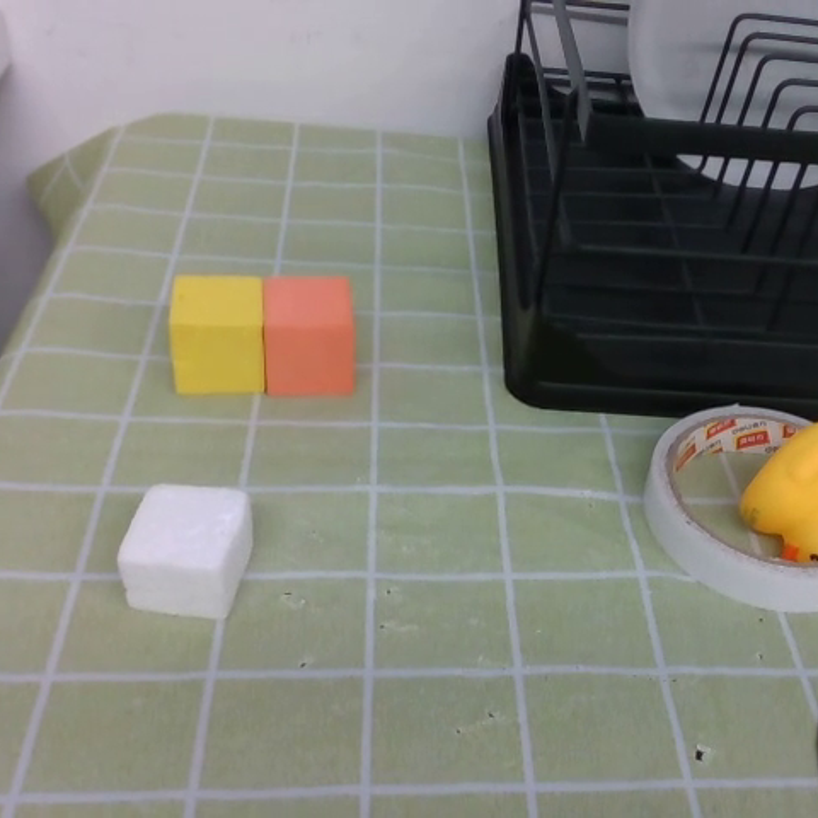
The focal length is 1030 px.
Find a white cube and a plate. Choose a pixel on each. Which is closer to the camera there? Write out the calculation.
White cube: at (186, 547), depth ≈ 34.1 cm
Plate: at (684, 50), depth ≈ 61.3 cm
Depths: 34.1 < 61.3
Closer: white cube
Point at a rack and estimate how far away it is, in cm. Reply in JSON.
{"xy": [735, 384], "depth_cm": 46.4}
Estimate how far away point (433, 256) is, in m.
0.570
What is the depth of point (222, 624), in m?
0.355
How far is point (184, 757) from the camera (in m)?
0.314
